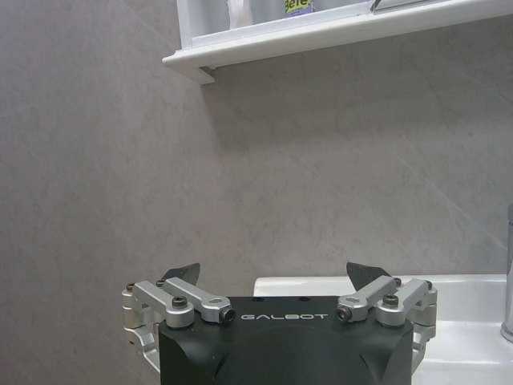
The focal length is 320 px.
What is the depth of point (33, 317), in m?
0.758
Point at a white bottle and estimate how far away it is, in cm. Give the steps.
Pixel: (243, 14)
Endpoints: (229, 14), (250, 11)
Size in the image = √((250 - 229)² + (14 - 11)²) = 21 px
Physical size ≈ 3.3 cm
Depth = focal length · physical size / size in the image = 320 · 3.3 / 21 = 50.3 cm
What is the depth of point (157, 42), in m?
0.597
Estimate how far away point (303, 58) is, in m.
0.535
